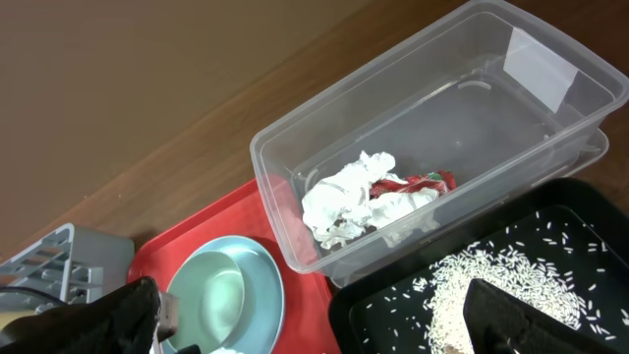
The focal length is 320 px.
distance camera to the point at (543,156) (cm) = 26.8
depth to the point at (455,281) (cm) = 31.9
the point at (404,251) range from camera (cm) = 34.0
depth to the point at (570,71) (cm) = 29.0
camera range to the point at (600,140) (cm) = 31.8
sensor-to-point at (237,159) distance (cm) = 53.0
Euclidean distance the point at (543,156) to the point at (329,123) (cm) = 22.6
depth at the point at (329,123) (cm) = 40.5
